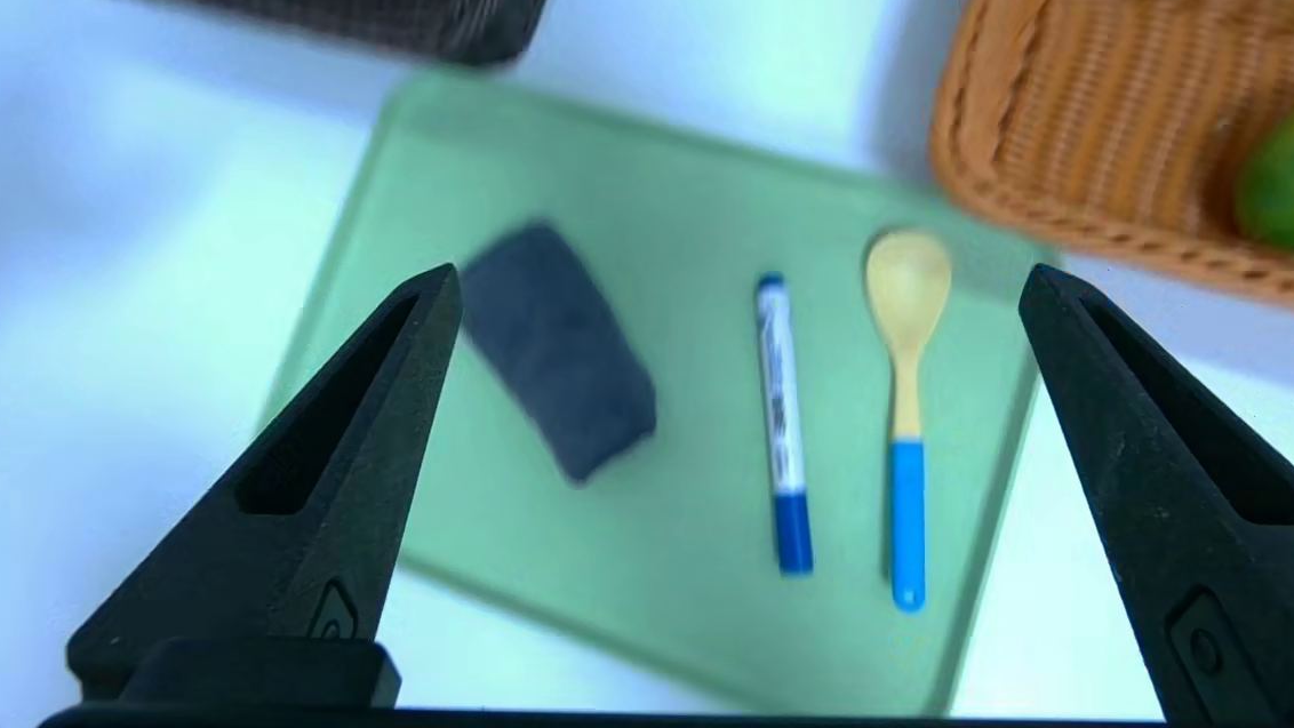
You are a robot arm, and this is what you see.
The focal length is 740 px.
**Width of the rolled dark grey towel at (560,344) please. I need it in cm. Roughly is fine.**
approximately 6 cm

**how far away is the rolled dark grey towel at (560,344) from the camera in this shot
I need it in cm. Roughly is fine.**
approximately 35 cm

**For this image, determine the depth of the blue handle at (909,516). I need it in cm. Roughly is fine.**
approximately 34 cm

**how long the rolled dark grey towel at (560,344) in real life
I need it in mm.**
approximately 121 mm

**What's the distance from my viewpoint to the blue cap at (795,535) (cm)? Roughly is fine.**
approximately 35 cm

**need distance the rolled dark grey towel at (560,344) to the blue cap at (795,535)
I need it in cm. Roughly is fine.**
approximately 14 cm

